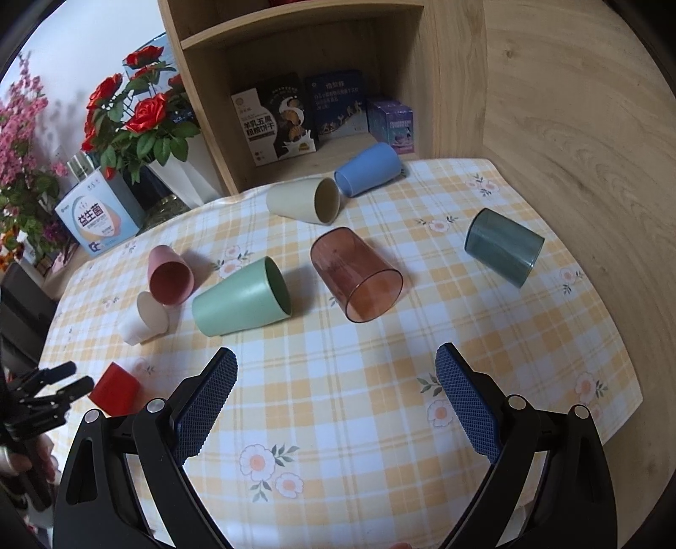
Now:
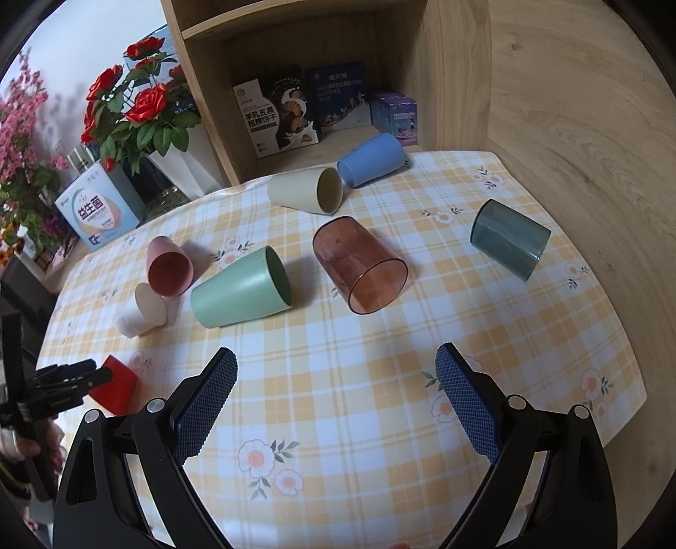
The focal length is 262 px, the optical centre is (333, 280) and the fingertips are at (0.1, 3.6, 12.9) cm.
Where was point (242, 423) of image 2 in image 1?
[243, 428]
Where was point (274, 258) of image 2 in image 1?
[273, 268]
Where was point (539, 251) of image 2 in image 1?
[533, 258]
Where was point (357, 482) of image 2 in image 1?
[355, 484]
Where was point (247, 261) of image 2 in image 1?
[247, 271]
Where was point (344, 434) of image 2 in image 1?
[343, 438]
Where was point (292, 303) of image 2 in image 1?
[290, 312]
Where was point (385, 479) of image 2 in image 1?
[384, 481]
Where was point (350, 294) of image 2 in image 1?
[347, 303]
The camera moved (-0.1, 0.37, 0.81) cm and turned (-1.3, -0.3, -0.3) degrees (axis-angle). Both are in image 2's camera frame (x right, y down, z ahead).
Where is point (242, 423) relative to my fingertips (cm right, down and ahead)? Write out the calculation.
In image 1: (243, 428)
Lens distortion: too large to triangulate
Depth by eye ≈ 22.1 cm
Right of the camera ≈ -9.1 cm
Down from the camera ≈ 14.2 cm
From the fingertips = (right, down, depth) - fingertips = (-9.1, 14.2, 22.1) - (0.1, 3.6, 12.9) = (-9.2, 10.6, 9.2) cm
Between the fingers? no
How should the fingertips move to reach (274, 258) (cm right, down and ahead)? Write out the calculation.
In image 1: (273, 268)
Lens distortion: small
Corrected for the turn = (273, 268) rotated by (1.3, 0.3, 0.3) degrees = (274, 262)
Shift in y = 262 - 258 = 4 px, too small to triangulate
Depth by eye ≈ 29.3 cm
Right of the camera = (x - centre x) · depth / focal length = (274 - 333) · 29.3 / 262 = -6.6 cm
Down from the camera = (y - centre y) · depth / focal length = (258 - 280) · 29.3 / 262 = -2.5 cm
From the fingertips = (right, down, depth) - fingertips = (-6.6, -2.5, 29.3) - (0.1, 3.6, 12.9) = (-6.7, -6.1, 16.4) cm
Between the fingers? no
